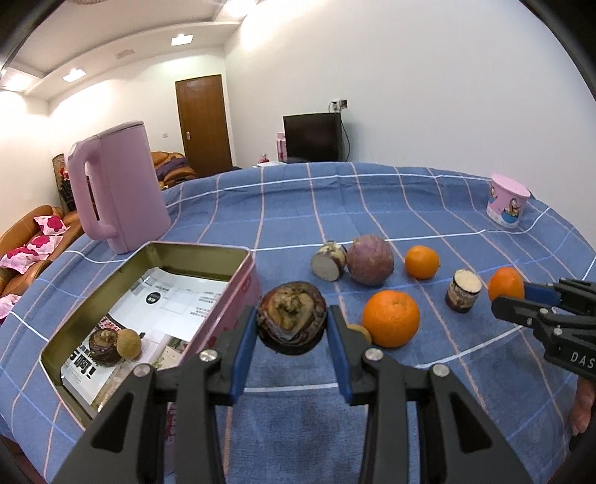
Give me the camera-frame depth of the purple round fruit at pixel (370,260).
19.5 centimetres
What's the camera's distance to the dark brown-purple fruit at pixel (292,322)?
10.6 centimetres
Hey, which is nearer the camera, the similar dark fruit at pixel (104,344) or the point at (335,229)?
The similar dark fruit at pixel (104,344)
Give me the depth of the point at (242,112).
314.5 centimetres
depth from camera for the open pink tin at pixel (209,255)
22.4 centimetres
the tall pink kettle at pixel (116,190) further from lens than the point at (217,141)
No
